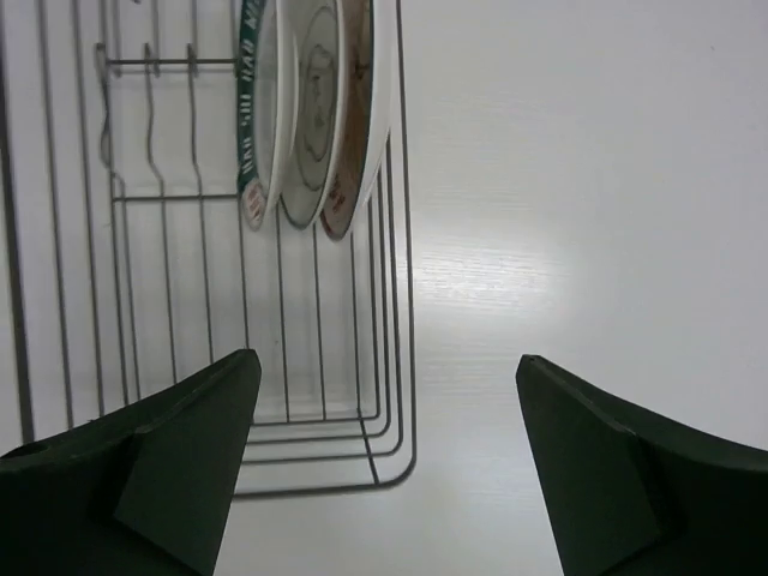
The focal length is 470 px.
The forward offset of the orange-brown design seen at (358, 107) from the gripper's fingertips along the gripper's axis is 14.4 centimetres.
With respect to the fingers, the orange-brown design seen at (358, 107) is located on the left.
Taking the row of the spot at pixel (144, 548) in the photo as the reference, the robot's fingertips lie above it.
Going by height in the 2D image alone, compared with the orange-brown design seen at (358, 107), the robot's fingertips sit lower.
